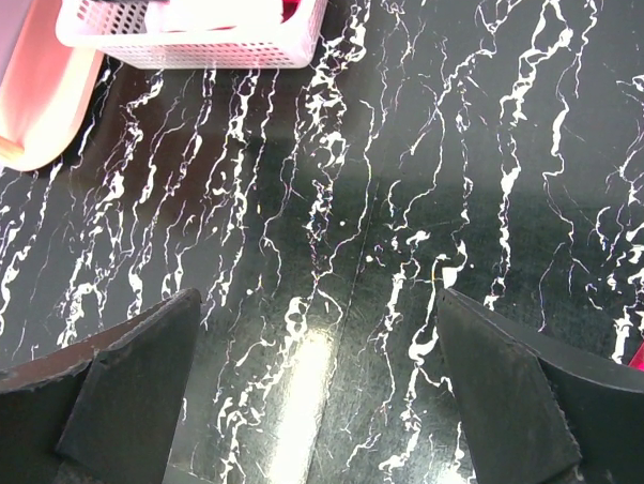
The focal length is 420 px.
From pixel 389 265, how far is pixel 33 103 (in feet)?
1.894

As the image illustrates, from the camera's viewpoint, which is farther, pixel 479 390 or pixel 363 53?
pixel 363 53

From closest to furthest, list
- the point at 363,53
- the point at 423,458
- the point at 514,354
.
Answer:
the point at 514,354 < the point at 423,458 < the point at 363,53

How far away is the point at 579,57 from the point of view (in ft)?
1.358

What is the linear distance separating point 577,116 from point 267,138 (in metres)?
0.326

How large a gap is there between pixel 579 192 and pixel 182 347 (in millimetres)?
384

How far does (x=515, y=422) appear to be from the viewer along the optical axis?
3.55 inches

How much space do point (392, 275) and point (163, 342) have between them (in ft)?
1.053

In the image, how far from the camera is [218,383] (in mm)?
443

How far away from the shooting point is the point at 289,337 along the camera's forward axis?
0.432 meters

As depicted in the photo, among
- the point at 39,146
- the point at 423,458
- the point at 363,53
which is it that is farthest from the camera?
the point at 39,146

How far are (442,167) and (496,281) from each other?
12.6cm

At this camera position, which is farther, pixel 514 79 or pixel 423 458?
pixel 514 79

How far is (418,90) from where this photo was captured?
1.504 ft

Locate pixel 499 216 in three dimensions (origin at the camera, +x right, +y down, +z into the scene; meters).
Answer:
(0.169, -0.024, 0.399)

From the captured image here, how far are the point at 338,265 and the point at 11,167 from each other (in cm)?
51.1

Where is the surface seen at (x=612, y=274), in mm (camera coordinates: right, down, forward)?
(250, 28, 357)

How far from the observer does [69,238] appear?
56.3 cm

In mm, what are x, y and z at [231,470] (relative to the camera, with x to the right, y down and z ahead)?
(-91, 230, 416)

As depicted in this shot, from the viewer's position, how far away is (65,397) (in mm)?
72

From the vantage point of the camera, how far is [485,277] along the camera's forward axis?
0.389 m

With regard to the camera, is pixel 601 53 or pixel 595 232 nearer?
pixel 595 232

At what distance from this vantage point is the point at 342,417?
0.396 meters
